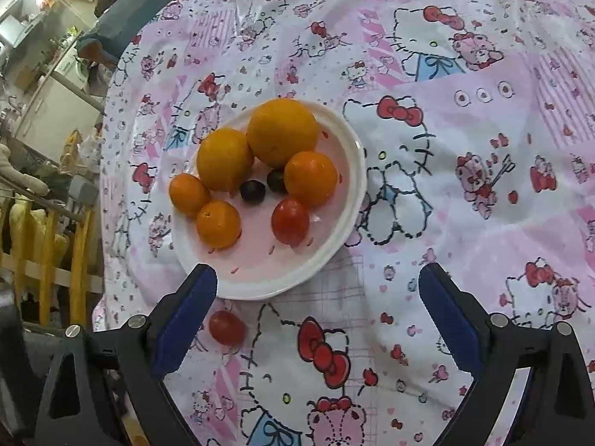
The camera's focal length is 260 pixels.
From the viewpoint of this photo, the cloth at column 499, row 86 is eighteen centimetres away.
Measured across, the red cherry tomato at column 291, row 215 comes to three centimetres.
Looking through the camera, the red cherry tomato at column 291, row 215 is about twenty centimetres away.
